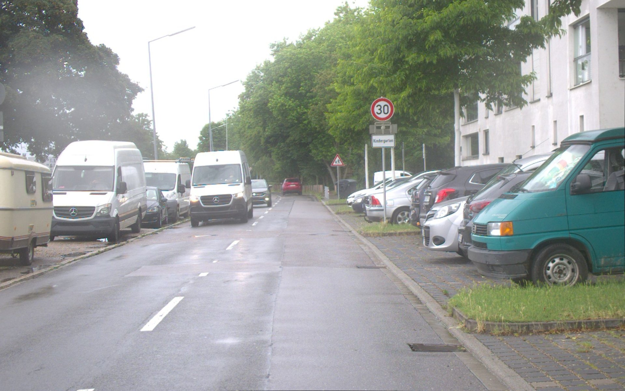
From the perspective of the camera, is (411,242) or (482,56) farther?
(482,56)

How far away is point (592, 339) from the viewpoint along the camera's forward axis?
9733 millimetres

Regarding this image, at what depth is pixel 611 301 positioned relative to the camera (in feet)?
36.1

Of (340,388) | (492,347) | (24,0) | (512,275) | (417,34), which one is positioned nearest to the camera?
(340,388)

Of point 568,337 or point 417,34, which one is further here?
point 417,34

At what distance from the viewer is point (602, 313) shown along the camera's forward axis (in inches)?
412

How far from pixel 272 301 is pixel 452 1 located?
16645 millimetres

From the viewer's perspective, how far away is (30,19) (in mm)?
61651

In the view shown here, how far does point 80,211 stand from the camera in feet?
96.6

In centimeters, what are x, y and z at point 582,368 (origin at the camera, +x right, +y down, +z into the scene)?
(207, 133, 848)

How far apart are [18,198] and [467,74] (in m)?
12.9

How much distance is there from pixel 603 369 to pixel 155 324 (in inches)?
187

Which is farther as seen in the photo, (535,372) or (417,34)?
(417,34)

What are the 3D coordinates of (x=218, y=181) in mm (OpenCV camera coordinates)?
(-3175, -363, 38463)

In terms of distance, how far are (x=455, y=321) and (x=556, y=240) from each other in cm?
221

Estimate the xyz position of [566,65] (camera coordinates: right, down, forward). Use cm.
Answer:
(953, -464, 4152)

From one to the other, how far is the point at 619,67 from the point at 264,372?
29.8 m

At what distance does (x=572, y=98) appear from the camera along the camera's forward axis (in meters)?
41.0

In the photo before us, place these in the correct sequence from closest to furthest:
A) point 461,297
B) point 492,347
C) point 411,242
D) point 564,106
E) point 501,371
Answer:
point 501,371 → point 492,347 → point 461,297 → point 411,242 → point 564,106

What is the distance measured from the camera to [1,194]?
19.5 m

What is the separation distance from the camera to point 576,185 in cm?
1281

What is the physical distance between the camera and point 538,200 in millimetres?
12834

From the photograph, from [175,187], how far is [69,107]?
86.4 feet
